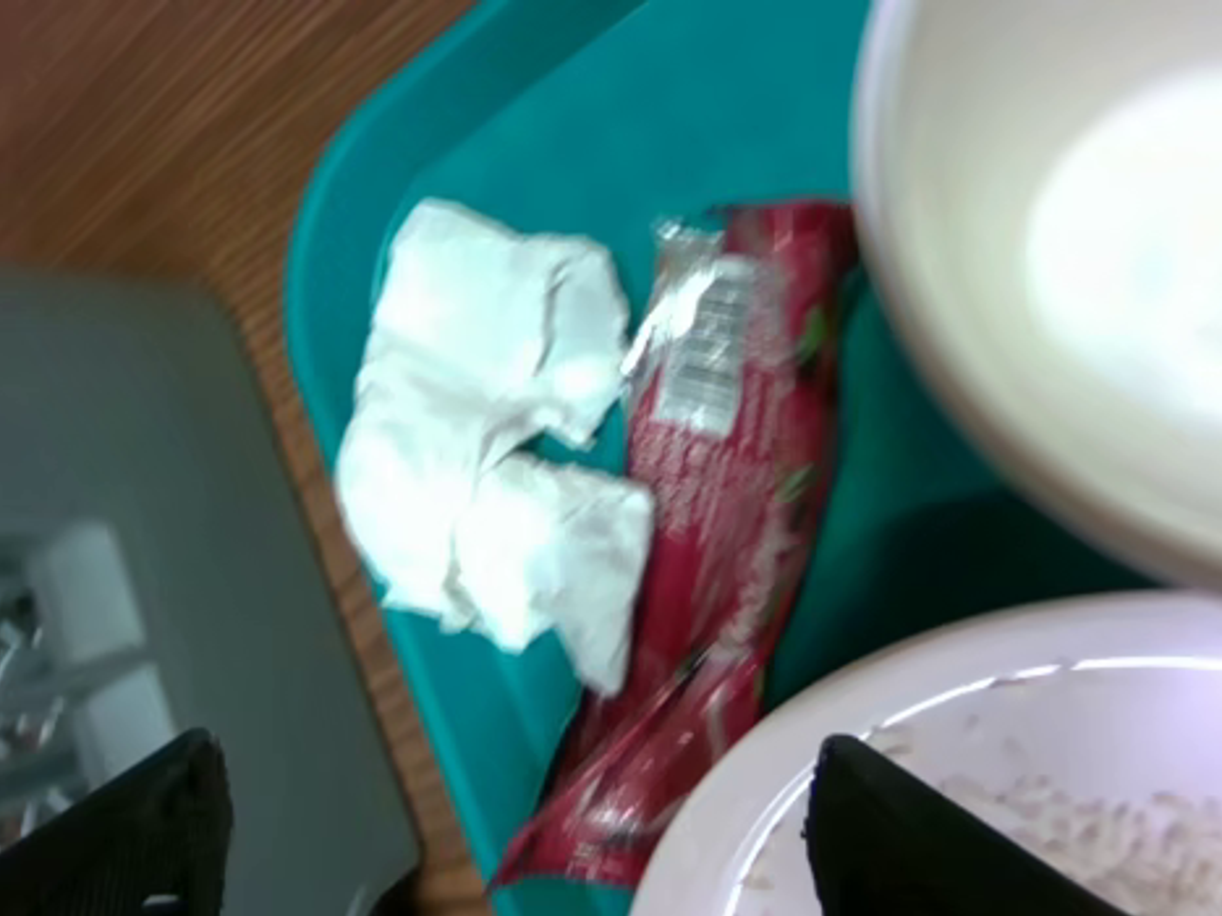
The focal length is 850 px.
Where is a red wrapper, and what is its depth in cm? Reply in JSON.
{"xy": [736, 391], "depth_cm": 15.2}
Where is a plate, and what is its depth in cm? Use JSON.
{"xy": [1142, 707], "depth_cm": 12.5}
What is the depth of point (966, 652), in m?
0.13
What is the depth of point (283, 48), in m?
0.23
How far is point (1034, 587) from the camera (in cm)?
14.4
